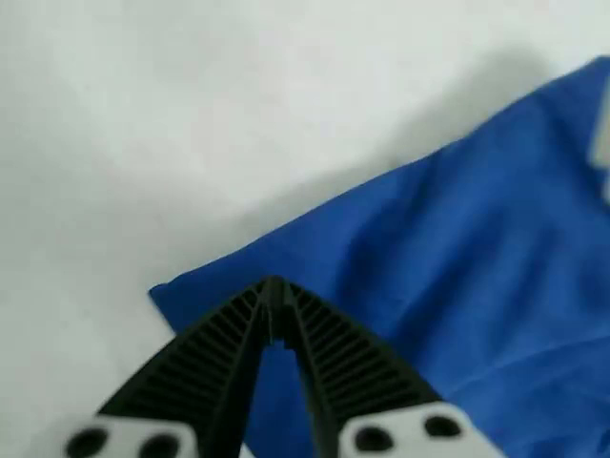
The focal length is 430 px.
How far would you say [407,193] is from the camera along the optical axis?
155 millimetres

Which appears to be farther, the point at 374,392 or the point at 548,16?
the point at 548,16

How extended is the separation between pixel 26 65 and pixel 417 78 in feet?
0.44

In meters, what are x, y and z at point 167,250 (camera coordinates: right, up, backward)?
(-0.052, -0.008, -0.164)

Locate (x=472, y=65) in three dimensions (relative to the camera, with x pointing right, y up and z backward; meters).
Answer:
(0.056, 0.055, -0.145)

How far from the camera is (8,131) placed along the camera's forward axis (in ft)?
0.51

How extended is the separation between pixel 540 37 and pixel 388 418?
0.13m

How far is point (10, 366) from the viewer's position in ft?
0.59

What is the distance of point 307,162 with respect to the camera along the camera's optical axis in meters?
0.15

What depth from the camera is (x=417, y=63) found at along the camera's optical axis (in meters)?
0.14

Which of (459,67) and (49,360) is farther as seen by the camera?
(49,360)

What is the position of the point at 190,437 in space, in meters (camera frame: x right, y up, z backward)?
(-0.019, -0.035, -0.072)

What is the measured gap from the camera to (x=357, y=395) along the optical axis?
8.4 cm

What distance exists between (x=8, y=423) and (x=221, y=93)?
17.1cm

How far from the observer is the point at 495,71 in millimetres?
145

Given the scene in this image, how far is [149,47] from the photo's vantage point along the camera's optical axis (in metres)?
0.15

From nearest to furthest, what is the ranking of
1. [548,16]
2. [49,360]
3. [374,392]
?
1. [374,392]
2. [548,16]
3. [49,360]

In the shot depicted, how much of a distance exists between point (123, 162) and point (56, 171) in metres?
0.03

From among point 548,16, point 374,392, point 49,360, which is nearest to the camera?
point 374,392

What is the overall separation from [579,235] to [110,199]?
0.570 ft

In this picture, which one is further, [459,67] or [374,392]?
[459,67]

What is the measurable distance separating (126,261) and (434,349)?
12.1 centimetres

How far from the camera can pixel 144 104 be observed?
151 mm
